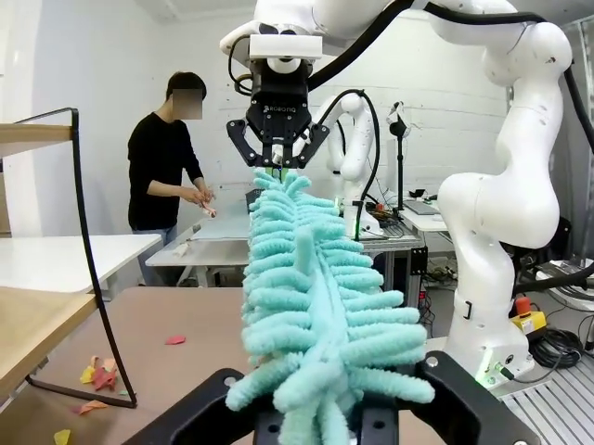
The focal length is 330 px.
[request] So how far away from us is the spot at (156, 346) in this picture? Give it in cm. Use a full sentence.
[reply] Measured from the camera, the spot at (156, 346) is 50 cm away.
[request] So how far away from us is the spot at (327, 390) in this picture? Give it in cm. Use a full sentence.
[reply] Measured from the camera, the spot at (327, 390) is 8 cm away.
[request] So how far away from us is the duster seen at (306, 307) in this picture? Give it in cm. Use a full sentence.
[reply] Measured from the camera, the duster seen at (306, 307) is 10 cm away.
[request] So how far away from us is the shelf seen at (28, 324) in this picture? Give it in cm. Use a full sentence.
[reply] Measured from the camera, the shelf seen at (28, 324) is 23 cm away.
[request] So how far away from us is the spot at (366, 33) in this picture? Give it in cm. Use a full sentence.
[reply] Measured from the camera, the spot at (366, 33) is 37 cm away.
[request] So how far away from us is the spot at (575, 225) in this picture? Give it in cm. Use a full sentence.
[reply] Measured from the camera, the spot at (575, 225) is 271 cm away.
